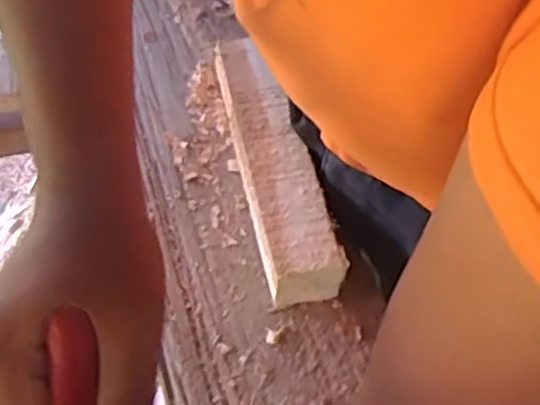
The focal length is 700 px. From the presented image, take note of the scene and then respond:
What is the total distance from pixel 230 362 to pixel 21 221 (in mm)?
295

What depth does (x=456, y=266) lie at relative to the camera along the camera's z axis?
9.31 inches

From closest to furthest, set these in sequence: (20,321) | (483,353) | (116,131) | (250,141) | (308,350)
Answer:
(483,353), (20,321), (116,131), (308,350), (250,141)

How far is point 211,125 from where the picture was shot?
0.588 meters

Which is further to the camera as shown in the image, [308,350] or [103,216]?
[308,350]

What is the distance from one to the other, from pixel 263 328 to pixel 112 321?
0.735 feet

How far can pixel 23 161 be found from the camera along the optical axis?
65.8 cm

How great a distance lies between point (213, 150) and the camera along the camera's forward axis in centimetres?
57.2

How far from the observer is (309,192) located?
1.657ft

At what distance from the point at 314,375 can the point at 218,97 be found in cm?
25.5

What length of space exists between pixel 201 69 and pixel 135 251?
36.1 cm

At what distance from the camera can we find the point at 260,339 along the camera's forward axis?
0.484 metres

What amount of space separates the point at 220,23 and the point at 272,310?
30.3cm

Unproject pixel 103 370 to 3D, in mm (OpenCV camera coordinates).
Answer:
(-64, 64, 271)

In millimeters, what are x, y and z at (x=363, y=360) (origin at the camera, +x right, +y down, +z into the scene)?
(62, 104, 480)

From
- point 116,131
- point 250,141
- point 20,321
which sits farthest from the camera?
point 250,141

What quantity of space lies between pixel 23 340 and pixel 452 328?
15.6 cm

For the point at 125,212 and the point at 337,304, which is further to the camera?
the point at 337,304

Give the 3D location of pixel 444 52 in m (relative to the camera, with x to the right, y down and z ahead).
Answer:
(0.055, -0.047, 0.218)

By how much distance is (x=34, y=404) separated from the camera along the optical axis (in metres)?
0.269

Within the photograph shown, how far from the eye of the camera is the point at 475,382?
23.3 cm

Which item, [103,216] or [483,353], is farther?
[103,216]

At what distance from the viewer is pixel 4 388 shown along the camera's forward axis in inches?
10.51
